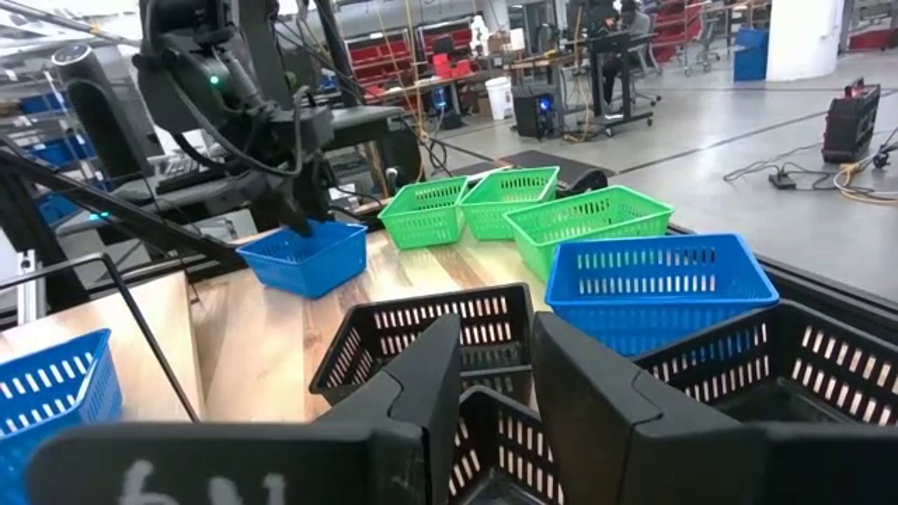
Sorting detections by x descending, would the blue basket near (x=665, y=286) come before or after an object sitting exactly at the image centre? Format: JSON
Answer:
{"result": "before"}
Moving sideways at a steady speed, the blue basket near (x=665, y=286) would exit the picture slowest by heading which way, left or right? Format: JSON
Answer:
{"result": "left"}
